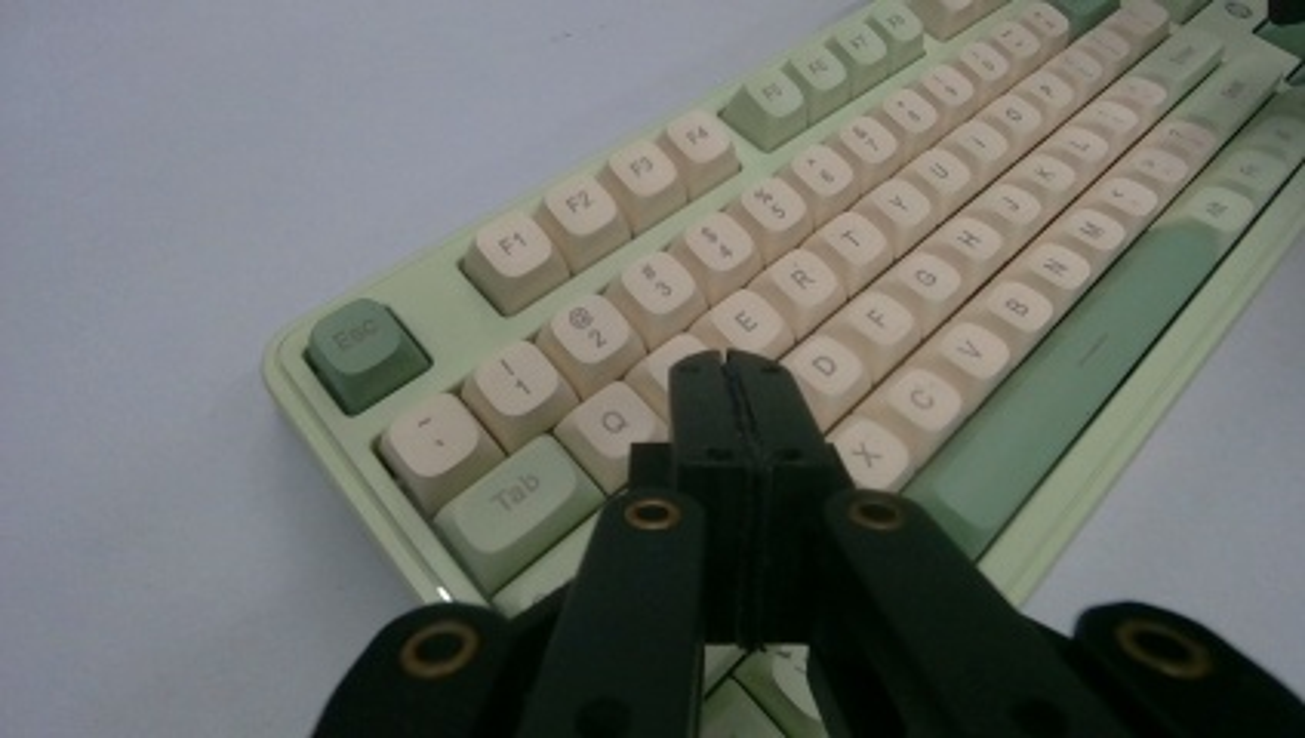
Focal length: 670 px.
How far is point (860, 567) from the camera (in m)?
0.062
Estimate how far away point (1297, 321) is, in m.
0.192
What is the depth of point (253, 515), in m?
0.150
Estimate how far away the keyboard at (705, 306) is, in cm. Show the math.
Real size ≈ 23.0 cm
Opposite edges: (304, 317), (1252, 293)
Apparent size = √((1252 − 304)² + (317 − 293)²) = 948 px
Depth = focal length × real size / apparent size = 670 × 23.0 / 948 = 16.3 cm
